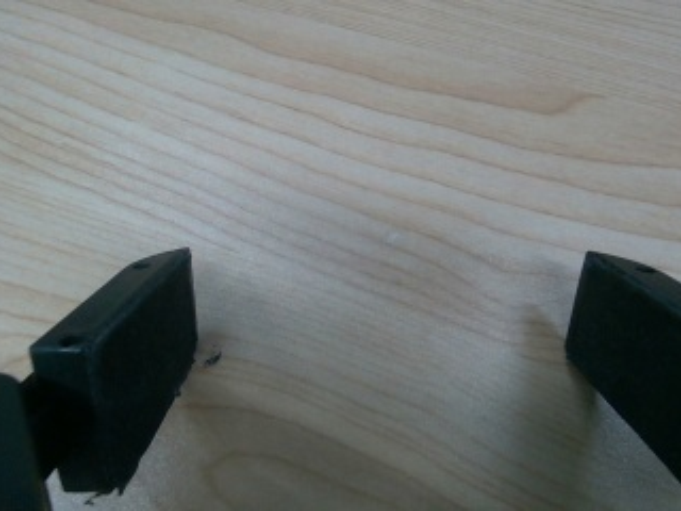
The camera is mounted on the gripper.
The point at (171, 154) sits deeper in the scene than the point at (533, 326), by two centimetres.
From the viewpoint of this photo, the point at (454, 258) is eleven centimetres away.
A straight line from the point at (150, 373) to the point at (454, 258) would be seven centimetres long.
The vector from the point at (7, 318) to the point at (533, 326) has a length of twelve centimetres.
